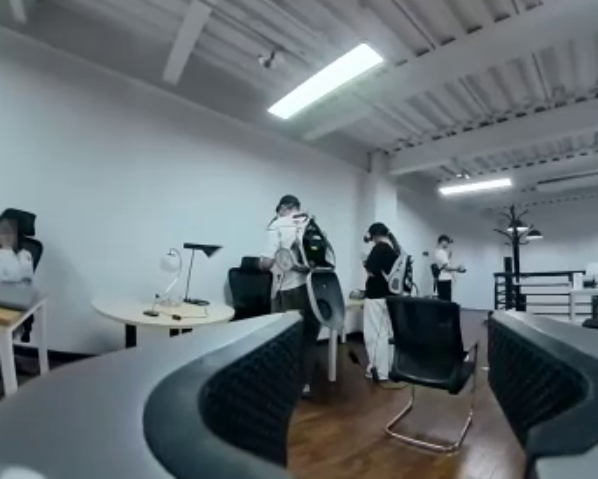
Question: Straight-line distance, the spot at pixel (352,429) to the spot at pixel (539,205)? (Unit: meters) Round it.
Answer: 4.98 meters.

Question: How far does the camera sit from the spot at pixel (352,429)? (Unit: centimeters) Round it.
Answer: 163 centimeters.

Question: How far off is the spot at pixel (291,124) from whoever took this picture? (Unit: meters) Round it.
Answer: 3.15 meters.

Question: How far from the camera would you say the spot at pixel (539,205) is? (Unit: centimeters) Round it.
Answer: 360 centimeters.

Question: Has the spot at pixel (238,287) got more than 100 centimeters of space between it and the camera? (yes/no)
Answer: Yes.

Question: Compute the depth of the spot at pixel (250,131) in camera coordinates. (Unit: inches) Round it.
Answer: 114 inches.

